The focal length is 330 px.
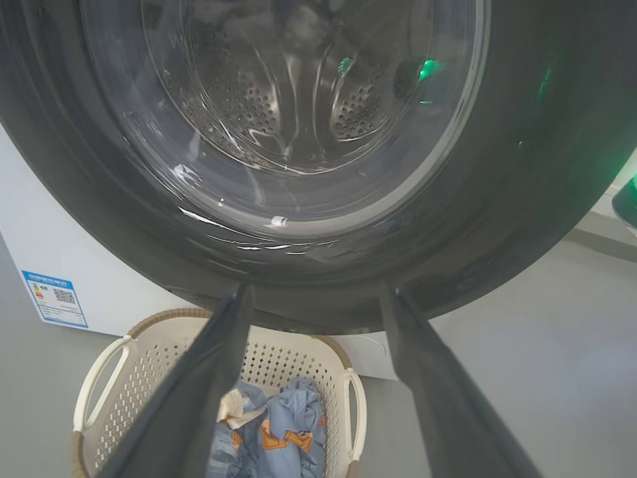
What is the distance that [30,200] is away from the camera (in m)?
0.350

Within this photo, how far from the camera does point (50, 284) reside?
43.3 cm

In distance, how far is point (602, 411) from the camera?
0.643m

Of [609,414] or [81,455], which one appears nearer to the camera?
[81,455]

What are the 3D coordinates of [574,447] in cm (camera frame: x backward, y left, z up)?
(-57.0, -46.3, -37.7)

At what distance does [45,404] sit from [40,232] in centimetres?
23.8

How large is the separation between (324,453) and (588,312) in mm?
884

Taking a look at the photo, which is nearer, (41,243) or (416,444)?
(41,243)

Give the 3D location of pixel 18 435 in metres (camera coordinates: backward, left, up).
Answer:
(-0.400, 0.373, -0.245)

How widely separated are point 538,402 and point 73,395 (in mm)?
790

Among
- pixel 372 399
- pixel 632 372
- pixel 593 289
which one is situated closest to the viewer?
pixel 372 399

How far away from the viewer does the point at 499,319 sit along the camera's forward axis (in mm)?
778

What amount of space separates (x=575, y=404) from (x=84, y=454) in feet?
2.698

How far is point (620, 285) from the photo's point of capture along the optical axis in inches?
40.78

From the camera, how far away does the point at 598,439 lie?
592 millimetres

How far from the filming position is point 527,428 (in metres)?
0.577

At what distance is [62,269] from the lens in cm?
41.3

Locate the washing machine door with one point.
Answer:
(564, 165)
